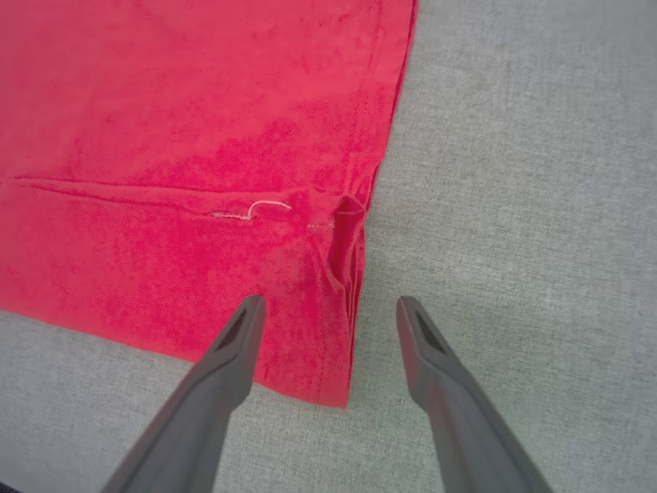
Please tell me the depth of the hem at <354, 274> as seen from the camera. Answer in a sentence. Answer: Measured from the camera, the hem at <354, 274> is 6.1in away.
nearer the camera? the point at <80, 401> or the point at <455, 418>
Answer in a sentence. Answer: Checking the point at <80, 401> against the point at <455, 418>, the one with less depth is the point at <455, 418>.
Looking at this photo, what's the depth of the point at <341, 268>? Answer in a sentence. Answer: As far as I can tell, the point at <341, 268> is 6.1in from the camera.
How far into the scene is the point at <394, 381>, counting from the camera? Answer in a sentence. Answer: From where the picture was taken, the point at <394, 381> is about 5.8in away.
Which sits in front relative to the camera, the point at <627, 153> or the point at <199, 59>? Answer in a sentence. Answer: Of the point at <199, 59> and the point at <627, 153>, the one nearer the lens is the point at <627, 153>.
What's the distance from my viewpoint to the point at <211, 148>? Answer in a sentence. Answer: The estimated depth of the point at <211, 148> from the camera is 6.9in.
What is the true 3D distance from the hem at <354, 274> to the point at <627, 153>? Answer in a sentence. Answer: The actual distance between the hem at <354, 274> and the point at <627, 153> is close to 5.5in.
